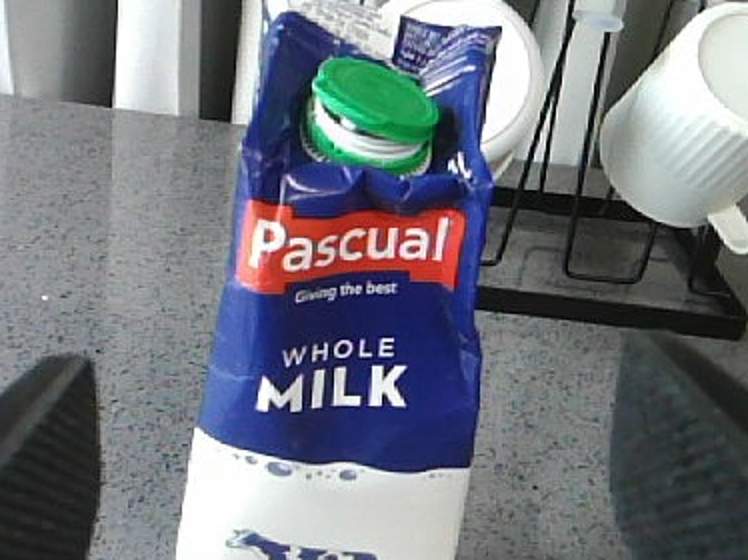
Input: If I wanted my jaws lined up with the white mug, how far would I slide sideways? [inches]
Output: 6.4 in to the right
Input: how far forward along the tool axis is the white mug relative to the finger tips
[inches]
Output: 12.7 in
